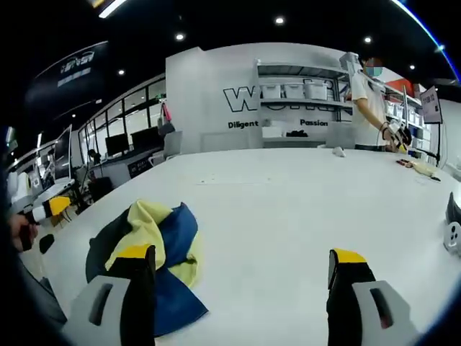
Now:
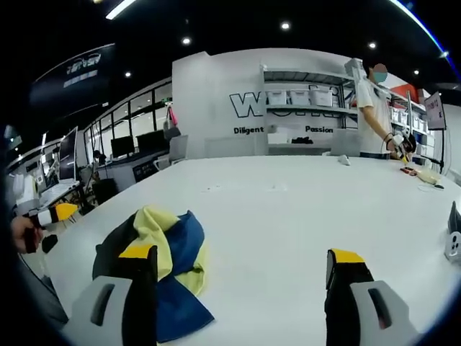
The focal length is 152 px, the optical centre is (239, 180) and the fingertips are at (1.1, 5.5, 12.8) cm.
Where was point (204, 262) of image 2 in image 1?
[197, 253]
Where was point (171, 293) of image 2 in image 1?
[164, 285]
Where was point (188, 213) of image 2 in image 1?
[181, 205]
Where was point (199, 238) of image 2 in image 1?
[192, 230]
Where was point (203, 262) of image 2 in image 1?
[196, 253]
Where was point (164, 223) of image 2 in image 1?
[157, 216]
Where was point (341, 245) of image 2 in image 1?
[341, 243]
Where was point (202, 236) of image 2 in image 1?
[196, 228]
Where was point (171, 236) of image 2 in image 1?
[164, 228]
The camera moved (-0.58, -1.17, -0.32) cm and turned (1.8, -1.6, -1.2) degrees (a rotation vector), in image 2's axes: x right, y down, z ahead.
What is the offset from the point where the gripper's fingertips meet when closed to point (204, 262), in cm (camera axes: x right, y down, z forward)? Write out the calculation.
In image 1: (197, 253)
Lens distortion: too large to triangulate
Depth by eye ≈ 22.1 cm
Right of the camera ≈ -5.8 cm
Down from the camera ≈ 13.6 cm
Offset = (right, down, depth) - fingertips = (-5.8, 13.6, 22.1) - (1.1, 5.5, 12.8) = (-6.9, 8.1, 9.3) cm
Between the fingers? no
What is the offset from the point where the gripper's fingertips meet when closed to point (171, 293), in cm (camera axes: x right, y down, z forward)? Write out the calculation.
In image 1: (164, 285)
Lens distortion: too large to triangulate
Depth by eye ≈ 15.4 cm
Right of the camera ≈ -9.6 cm
Down from the camera ≈ 15.9 cm
Offset = (right, down, depth) - fingertips = (-9.6, 15.9, 15.4) - (1.1, 5.5, 12.8) = (-10.7, 10.4, 2.6) cm
Between the fingers? no
